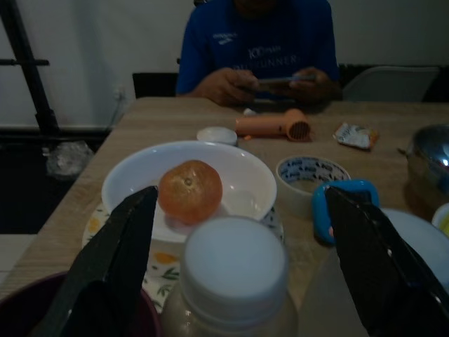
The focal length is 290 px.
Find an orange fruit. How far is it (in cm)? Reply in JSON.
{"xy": [190, 192], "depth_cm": 25.1}
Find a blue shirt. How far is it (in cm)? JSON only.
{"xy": [255, 43], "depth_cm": 74.6}
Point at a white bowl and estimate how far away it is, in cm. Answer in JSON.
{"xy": [242, 182], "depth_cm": 30.5}
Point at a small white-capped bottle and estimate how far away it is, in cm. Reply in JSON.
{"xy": [233, 277], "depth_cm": 9.3}
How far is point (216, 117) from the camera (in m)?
0.560
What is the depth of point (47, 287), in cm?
15.6
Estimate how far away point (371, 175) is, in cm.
39.4
